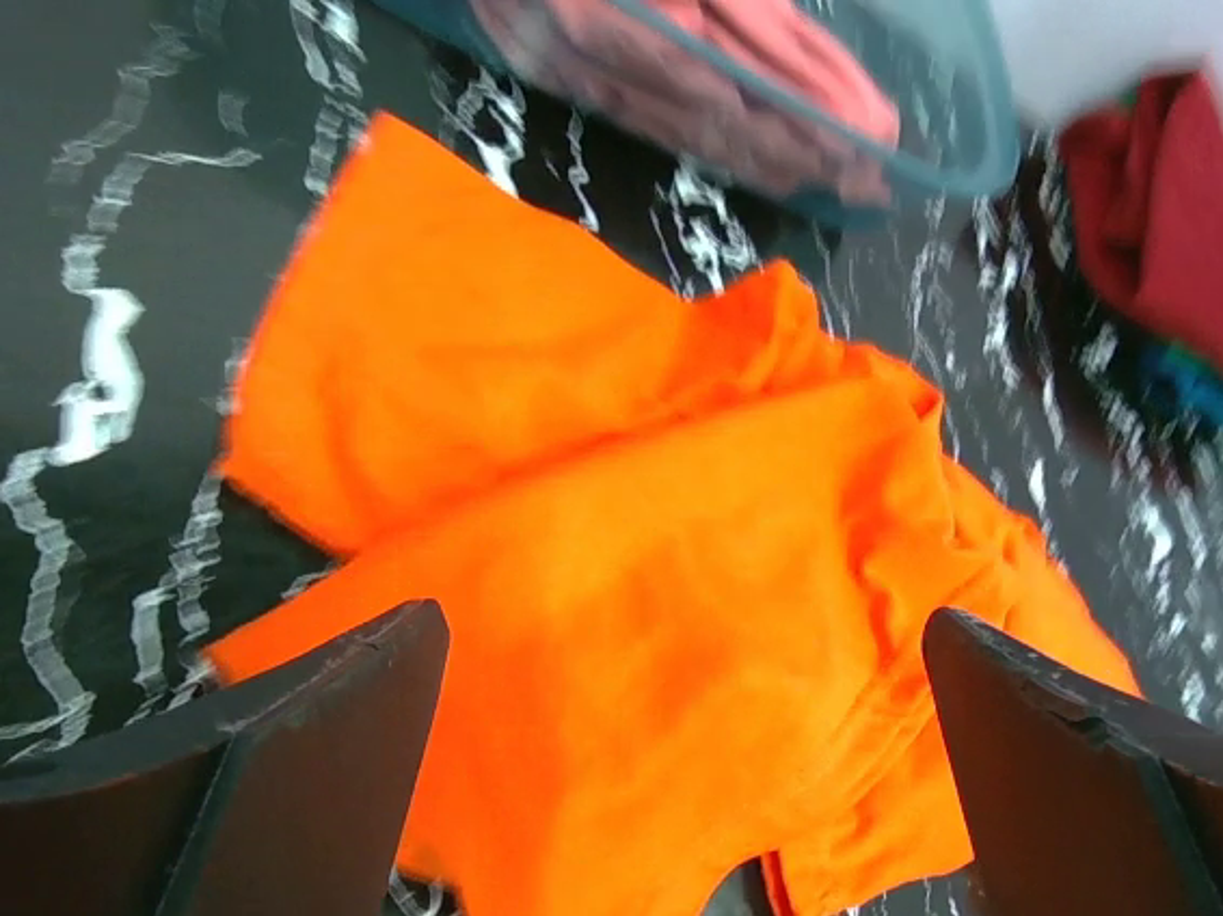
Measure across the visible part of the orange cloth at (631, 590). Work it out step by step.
Physical size ~ 28.5 cm
Opposite edges: (308, 237), (899, 882)
Size in the image = sqrt((899 - 308)**2 + (882 - 237)**2) = 875 px
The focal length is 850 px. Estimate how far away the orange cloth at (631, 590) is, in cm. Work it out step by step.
Depth = focal length * physical size / size in the image = 850 * 28.5 / 875 = 27.7 cm
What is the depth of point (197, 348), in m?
0.23
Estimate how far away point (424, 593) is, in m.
0.23
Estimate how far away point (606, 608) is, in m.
0.25
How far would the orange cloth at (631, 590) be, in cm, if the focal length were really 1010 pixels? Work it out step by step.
Depth = focal length * physical size / size in the image = 1010 * 28.5 / 875 = 32.9 cm
